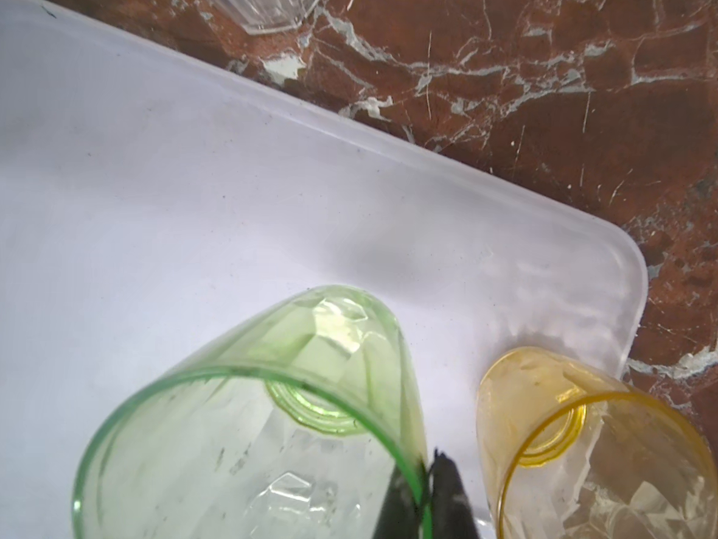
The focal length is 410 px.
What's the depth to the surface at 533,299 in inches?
8.8
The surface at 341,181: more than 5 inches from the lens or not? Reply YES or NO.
YES
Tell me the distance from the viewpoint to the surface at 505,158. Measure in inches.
8.7
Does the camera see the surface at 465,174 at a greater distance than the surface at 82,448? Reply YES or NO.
NO
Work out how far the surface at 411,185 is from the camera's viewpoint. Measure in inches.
8.8
